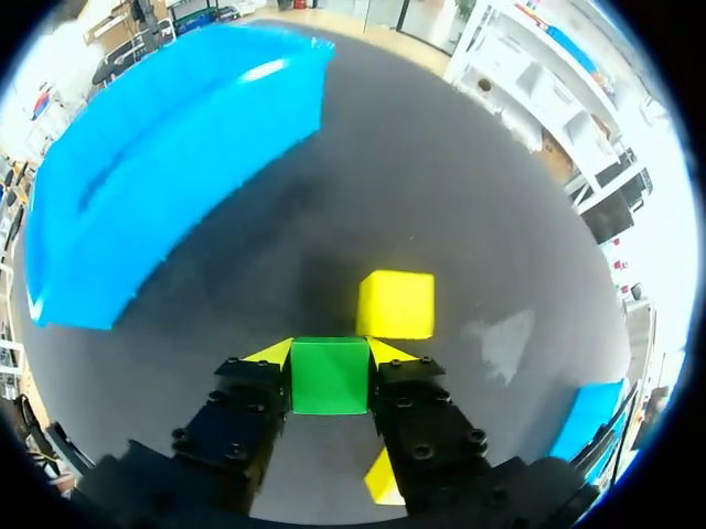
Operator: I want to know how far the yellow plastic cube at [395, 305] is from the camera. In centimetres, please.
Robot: Approx. 9.7 cm.
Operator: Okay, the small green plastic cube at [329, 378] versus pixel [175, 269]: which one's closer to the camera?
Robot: The small green plastic cube at [329, 378].
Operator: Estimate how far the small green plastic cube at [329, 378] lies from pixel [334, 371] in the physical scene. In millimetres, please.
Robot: Approx. 3 mm.
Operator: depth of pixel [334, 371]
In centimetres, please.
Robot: Approx. 8.3 cm.
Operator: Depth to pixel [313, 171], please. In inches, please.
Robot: Approx. 5.8 in.
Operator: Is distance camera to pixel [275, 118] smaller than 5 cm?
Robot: No.
